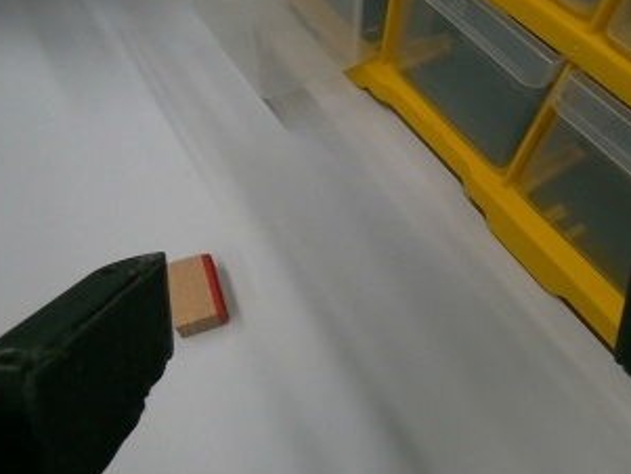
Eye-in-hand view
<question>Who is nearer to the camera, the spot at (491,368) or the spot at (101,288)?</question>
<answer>the spot at (101,288)</answer>
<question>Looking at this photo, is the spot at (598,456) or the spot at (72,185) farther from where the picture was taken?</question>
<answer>the spot at (72,185)</answer>
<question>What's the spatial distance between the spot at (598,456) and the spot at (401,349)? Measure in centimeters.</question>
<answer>10.0 centimeters</answer>
